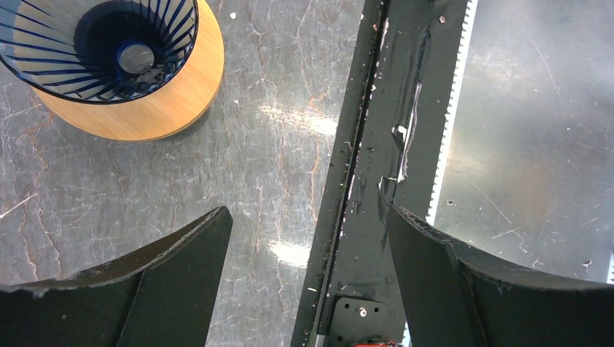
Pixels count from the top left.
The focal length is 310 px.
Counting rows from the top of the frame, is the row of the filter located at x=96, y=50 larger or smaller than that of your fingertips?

smaller

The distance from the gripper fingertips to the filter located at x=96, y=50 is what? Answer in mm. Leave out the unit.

176

